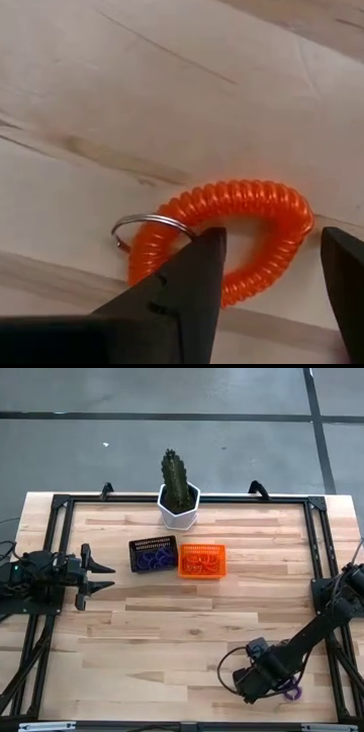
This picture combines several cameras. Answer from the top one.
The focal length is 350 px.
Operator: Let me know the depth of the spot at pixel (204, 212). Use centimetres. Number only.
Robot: 9.6
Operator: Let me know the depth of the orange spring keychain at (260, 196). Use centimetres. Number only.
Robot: 9.2
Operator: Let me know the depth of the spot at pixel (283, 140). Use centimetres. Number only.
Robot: 9.0
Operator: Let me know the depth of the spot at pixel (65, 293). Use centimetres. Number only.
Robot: 11.9
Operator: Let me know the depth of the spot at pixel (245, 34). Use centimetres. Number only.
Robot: 8.0
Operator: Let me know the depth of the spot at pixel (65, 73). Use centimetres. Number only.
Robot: 8.9
